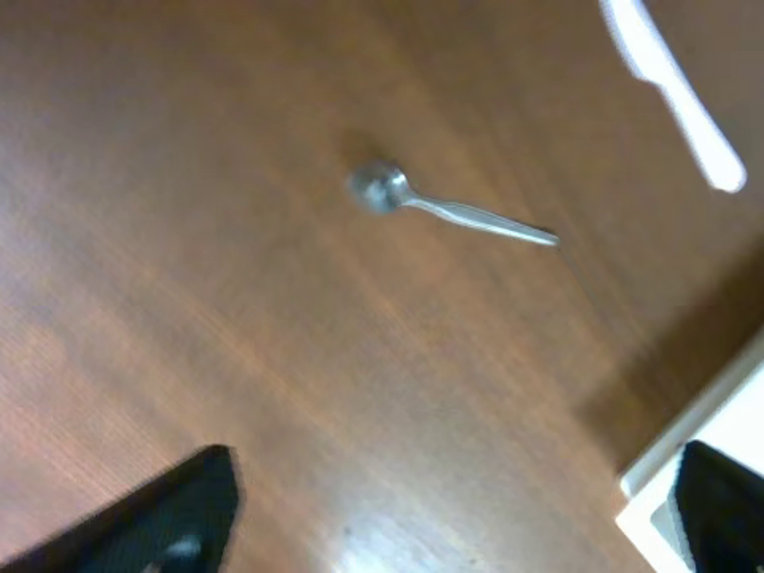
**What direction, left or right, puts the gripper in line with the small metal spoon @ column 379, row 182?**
left

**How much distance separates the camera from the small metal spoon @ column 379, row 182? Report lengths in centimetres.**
29

